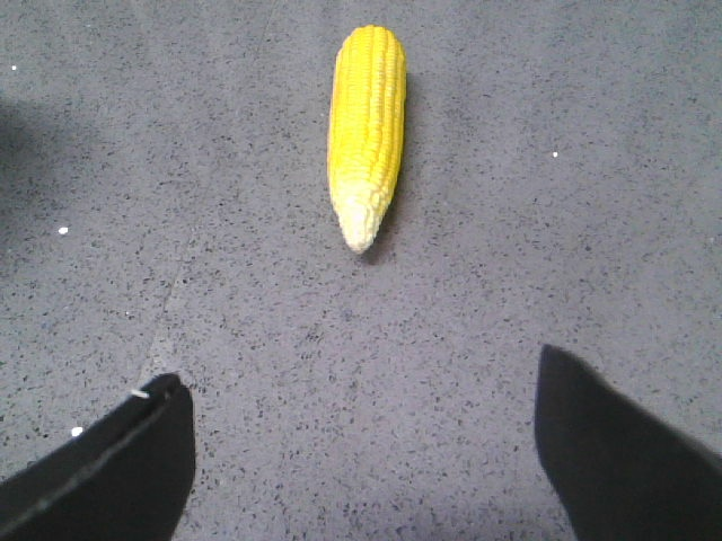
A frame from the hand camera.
Operator: Judging by the image, how wide do you think the corn is? Report lengths in mm. Answer in a sentence.
Robot: The real-world width of the corn is close to 45 millimeters.
Operator: How far is the corn from me, looking through this camera? Report lengths in mm. Answer in a sentence.
Robot: From the lens, the corn is about 355 millimeters away.
